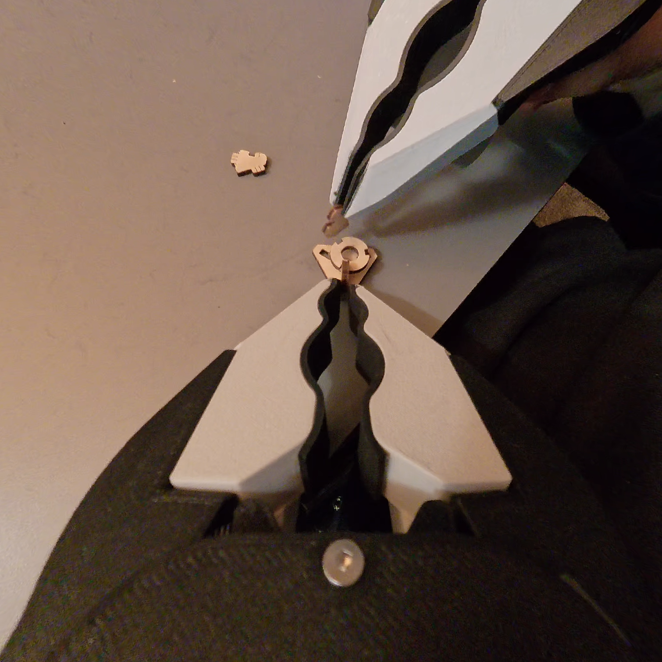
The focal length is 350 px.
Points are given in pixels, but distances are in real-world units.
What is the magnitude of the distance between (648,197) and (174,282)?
28.7 centimetres

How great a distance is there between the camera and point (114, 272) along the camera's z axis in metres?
0.152

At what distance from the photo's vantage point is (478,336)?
0.161m

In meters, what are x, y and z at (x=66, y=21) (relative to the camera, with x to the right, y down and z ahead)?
(-0.141, -0.168, 0.194)

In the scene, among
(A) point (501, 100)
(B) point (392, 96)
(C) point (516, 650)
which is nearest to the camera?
(C) point (516, 650)

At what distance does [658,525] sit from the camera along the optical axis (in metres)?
0.099

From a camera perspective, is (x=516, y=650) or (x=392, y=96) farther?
(x=392, y=96)

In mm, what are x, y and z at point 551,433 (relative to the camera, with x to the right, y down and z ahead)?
(81, 37, 125)

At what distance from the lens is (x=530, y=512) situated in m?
0.059

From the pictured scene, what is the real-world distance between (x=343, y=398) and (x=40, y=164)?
17.0 centimetres

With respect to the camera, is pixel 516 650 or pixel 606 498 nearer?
pixel 516 650

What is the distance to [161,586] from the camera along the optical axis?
0.164 feet

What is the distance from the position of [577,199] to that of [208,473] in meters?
0.365

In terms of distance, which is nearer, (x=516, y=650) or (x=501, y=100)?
(x=516, y=650)

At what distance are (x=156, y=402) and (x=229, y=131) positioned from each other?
0.454 ft

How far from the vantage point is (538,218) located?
0.784 ft

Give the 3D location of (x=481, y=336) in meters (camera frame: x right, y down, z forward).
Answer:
(0.071, 0.002, 0.161)

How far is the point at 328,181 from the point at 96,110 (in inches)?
4.64

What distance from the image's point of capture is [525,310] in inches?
6.49

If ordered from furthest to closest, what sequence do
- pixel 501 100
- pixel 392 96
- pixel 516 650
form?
1. pixel 392 96
2. pixel 501 100
3. pixel 516 650

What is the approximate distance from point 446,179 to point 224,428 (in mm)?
176

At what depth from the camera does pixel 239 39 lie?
0.205 meters

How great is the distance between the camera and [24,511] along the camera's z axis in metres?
0.122
